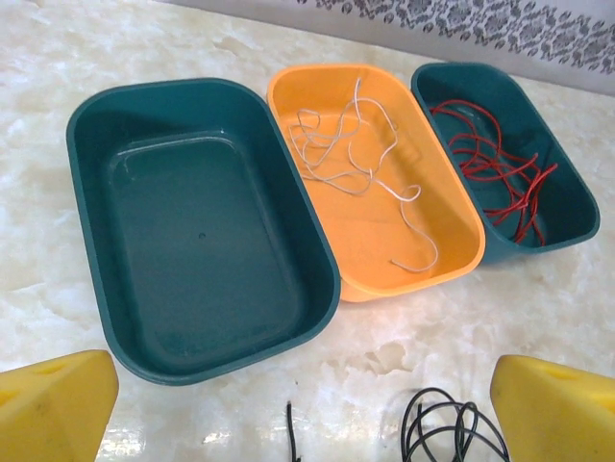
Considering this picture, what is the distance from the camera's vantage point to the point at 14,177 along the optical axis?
32.3 centimetres

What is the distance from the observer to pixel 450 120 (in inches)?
19.64

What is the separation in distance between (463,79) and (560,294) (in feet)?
0.924

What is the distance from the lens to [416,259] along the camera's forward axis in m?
0.388

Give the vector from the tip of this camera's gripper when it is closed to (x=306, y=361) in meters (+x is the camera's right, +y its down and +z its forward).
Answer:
(0.003, 0.073, 0.226)

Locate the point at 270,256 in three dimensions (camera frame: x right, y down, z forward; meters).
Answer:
(-0.028, 0.020, 0.346)

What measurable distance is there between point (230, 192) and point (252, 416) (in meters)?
0.198

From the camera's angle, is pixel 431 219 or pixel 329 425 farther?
pixel 431 219

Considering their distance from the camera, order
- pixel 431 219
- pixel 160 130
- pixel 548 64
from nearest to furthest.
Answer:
pixel 160 130
pixel 431 219
pixel 548 64

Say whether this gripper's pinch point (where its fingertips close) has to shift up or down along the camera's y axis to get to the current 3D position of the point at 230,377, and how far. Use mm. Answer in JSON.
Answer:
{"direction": "down", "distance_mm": 79}

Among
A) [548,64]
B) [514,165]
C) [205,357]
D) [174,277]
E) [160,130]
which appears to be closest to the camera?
[205,357]

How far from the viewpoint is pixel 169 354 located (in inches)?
11.41

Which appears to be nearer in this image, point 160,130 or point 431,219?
point 160,130

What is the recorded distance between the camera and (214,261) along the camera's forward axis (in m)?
0.332

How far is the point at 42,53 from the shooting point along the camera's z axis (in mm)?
385

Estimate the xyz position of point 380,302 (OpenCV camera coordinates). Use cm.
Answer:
(7.5, 6.5, 36.1)

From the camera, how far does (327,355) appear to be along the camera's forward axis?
0.326 m

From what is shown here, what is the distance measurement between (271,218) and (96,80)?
0.235 metres

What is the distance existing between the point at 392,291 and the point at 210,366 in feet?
0.497

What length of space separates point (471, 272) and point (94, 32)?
0.489m

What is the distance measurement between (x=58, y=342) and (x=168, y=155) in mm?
186

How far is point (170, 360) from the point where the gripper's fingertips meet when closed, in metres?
0.228

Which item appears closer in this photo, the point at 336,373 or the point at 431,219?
the point at 336,373

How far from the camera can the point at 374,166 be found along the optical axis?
1.401 ft

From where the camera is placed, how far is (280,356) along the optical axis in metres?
0.316

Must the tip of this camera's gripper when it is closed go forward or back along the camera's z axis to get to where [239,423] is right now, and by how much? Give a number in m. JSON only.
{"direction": "forward", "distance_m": 0.192}

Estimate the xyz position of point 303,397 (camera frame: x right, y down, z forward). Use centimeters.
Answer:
(0.2, 13.2, 30.7)
